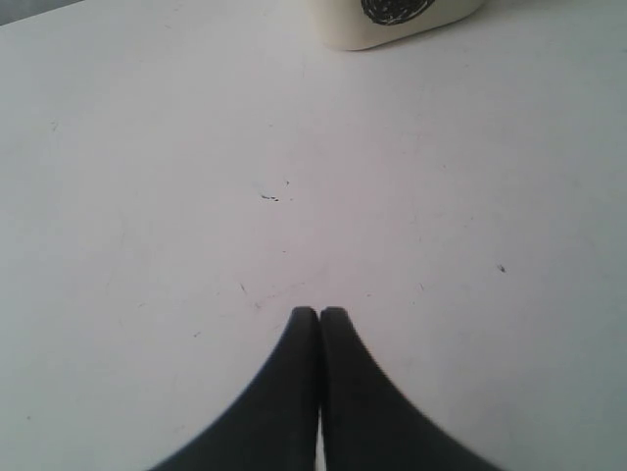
(1) How far apart, point to point, are the point at (413,231) and the point at (24,48) (metres)? No need to be exact. Just the number.
Solution: 0.56
(2) Distance of the point at (184,18) from the lens (metres)? No need to be exact. Just the number.
Solution: 0.56
(3) Depth to the point at (348,409), please. Give it in metres. No need to be exact. Just the number.
Solution: 0.07
(4) Give an estimate of the distance between the point at (184,18) and the point at (152,38). Give it in metres. No need to be exact. Just the number.
Solution: 0.05
